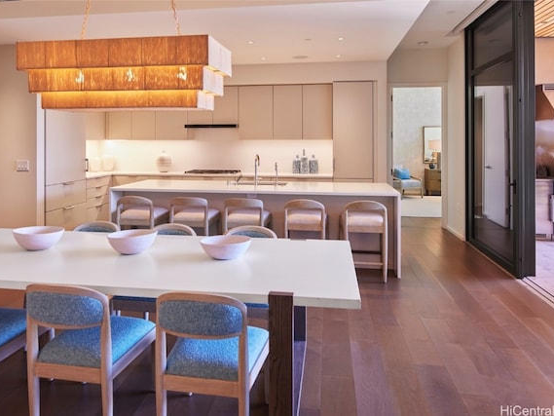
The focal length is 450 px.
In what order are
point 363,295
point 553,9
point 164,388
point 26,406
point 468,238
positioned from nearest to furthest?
point 164,388 < point 26,406 < point 363,295 < point 553,9 < point 468,238

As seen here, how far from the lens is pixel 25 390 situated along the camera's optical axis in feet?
7.05

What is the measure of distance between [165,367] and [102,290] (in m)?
0.36

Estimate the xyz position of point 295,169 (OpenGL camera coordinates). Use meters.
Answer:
(0.28, 0.59, -6.84)

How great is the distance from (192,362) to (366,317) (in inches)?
71.9

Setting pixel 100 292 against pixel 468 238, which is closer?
pixel 100 292

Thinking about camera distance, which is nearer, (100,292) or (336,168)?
(100,292)

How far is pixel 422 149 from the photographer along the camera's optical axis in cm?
1123

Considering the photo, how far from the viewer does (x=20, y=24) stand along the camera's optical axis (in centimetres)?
417

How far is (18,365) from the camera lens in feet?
7.82

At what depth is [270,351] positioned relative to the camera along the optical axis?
153 cm

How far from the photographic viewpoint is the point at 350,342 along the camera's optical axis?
9.01 feet

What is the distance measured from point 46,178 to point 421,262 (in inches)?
167

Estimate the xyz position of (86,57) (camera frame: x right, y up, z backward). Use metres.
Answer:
(-1.09, 0.86, -2.56)

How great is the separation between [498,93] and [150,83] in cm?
363

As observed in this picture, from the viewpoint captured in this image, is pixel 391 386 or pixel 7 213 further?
pixel 7 213

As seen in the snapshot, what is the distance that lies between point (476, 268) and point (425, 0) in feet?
8.37

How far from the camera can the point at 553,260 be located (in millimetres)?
4817

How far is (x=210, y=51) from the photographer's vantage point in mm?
2536

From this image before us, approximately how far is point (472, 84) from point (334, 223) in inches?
107

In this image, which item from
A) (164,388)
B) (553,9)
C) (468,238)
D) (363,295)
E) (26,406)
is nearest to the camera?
(164,388)

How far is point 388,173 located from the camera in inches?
258

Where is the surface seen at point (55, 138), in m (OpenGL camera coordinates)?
(-2.59, 0.81, -5.22)
